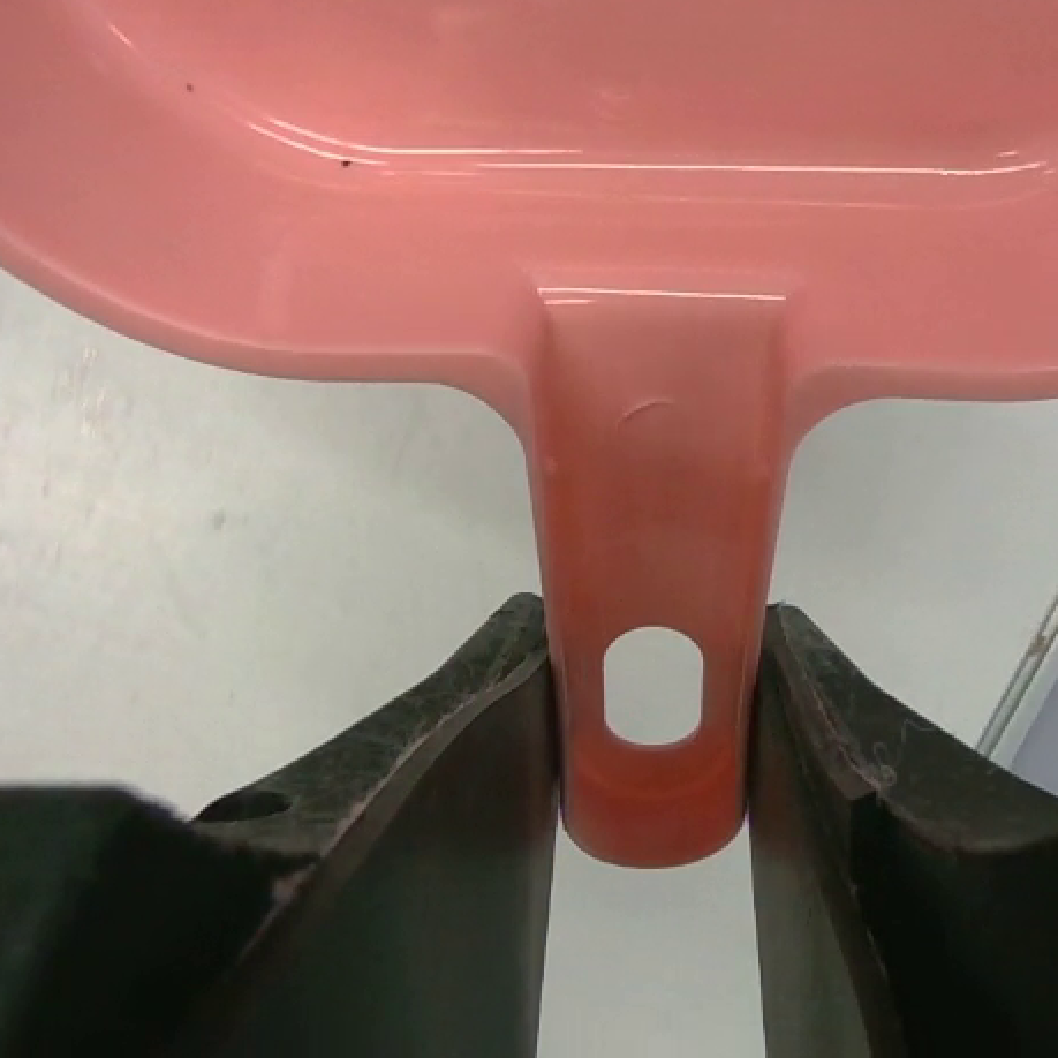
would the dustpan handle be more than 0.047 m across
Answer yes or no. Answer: no
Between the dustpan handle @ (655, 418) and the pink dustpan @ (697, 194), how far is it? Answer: 0.026 m
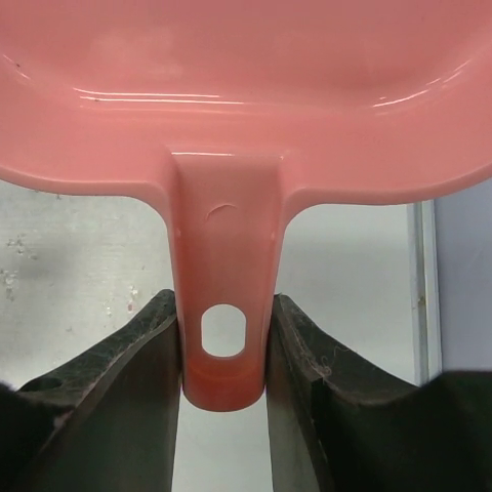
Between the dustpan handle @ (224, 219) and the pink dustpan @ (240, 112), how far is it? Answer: 0.028 m
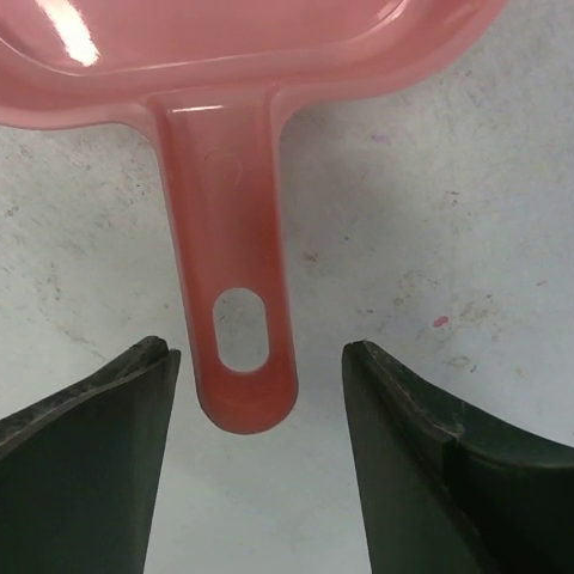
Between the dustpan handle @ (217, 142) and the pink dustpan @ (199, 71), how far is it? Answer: 0.031 m
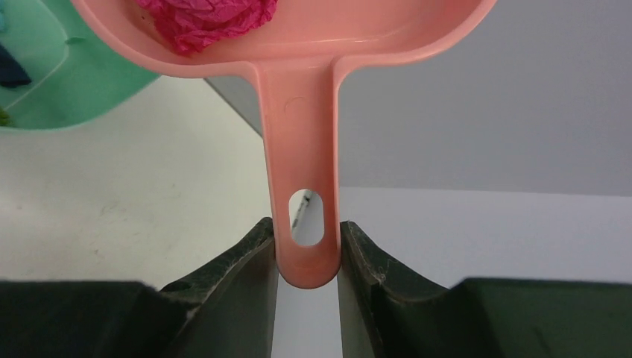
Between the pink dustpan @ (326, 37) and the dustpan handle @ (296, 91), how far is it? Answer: 0.031 m
